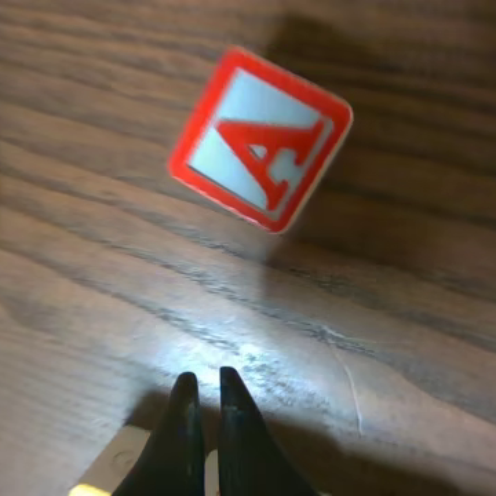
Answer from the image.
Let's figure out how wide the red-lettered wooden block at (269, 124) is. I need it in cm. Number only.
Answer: 2.9
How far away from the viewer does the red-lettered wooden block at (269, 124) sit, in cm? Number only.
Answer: 8.9
